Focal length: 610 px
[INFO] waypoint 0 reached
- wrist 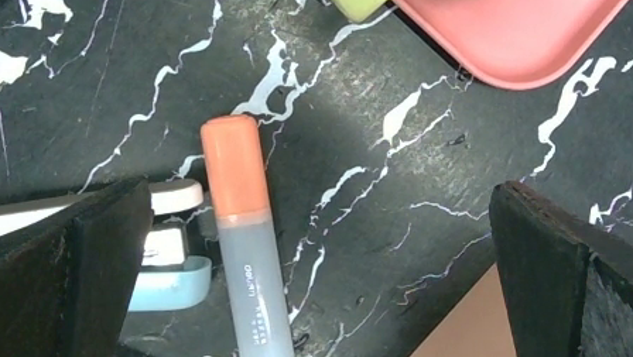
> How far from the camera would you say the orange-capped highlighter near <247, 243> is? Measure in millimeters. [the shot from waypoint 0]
It's about 263 mm away.
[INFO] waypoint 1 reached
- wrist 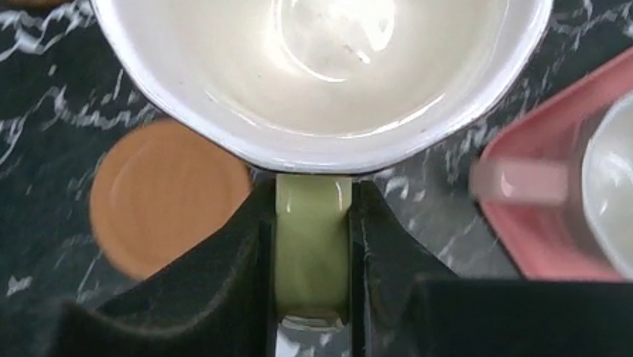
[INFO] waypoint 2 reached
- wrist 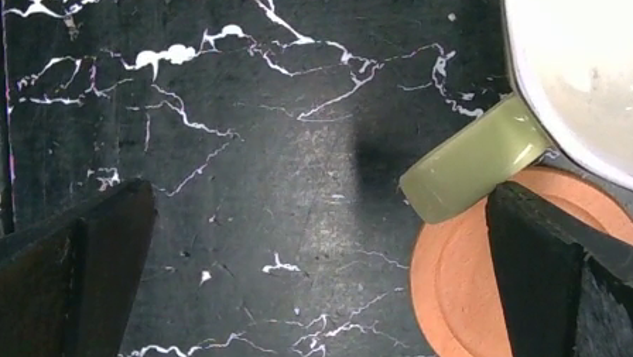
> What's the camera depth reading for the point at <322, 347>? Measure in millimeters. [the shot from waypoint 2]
I'd estimate 264 mm.
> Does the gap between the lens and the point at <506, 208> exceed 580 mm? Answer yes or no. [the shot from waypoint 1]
no
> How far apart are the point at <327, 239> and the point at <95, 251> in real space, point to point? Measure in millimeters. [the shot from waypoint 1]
Roughly 268 mm in a straight line.
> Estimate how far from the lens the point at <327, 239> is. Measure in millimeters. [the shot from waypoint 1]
Approximately 119 mm.
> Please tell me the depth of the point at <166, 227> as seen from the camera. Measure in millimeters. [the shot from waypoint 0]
Roughly 257 mm from the viewpoint.
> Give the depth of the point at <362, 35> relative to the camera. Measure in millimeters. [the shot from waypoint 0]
I'd say 269 mm.
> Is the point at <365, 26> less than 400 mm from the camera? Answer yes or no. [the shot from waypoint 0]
yes
